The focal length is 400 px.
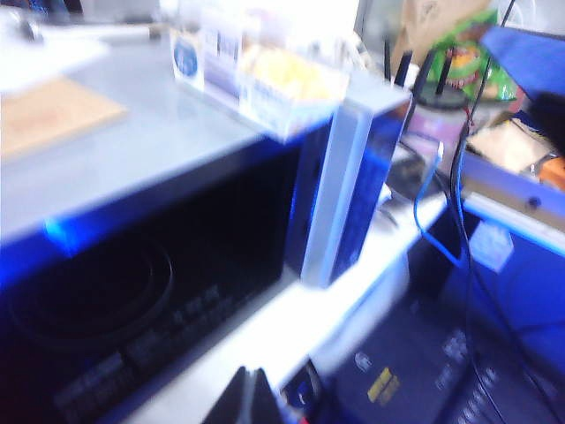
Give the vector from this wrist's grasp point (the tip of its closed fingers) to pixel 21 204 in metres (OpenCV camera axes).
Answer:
(-0.123, -0.042, 0.104)

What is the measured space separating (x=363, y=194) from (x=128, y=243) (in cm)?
28.6

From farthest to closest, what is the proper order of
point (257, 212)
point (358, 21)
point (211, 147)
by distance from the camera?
point (358, 21)
point (257, 212)
point (211, 147)

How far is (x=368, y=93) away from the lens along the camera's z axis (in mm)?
381

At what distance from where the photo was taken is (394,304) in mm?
844

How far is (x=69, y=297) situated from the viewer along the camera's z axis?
41.8 cm

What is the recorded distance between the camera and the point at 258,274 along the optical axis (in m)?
0.480

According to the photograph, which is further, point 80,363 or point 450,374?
point 450,374

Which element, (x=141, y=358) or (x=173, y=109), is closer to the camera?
(x=173, y=109)

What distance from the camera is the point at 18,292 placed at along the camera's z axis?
0.410 metres

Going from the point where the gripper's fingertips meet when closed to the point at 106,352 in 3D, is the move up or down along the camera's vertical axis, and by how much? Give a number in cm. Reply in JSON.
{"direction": "down", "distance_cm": 9.3}

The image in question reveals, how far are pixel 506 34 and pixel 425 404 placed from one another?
647 millimetres

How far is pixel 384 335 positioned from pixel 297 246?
0.395 meters

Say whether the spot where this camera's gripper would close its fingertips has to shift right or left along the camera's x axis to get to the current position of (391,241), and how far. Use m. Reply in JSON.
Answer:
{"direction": "right", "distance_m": 0.169}

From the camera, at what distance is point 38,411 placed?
0.330 metres

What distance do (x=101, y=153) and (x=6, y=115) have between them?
75 millimetres

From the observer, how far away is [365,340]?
0.767 metres

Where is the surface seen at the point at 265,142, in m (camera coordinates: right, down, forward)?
(-0.018, -0.052, 0.296)

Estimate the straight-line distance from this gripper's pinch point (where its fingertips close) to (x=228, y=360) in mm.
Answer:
355

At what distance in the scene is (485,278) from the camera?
788mm

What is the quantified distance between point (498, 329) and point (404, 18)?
778mm

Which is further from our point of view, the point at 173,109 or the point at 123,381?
the point at 123,381

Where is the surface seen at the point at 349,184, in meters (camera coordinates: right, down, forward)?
(0.059, -0.029, 0.402)

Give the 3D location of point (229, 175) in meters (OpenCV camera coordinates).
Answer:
(-0.043, -0.026, 0.281)

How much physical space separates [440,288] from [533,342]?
7.58 inches

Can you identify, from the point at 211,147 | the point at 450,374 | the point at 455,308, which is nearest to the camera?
the point at 211,147

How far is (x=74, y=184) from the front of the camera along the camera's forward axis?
0.709 ft
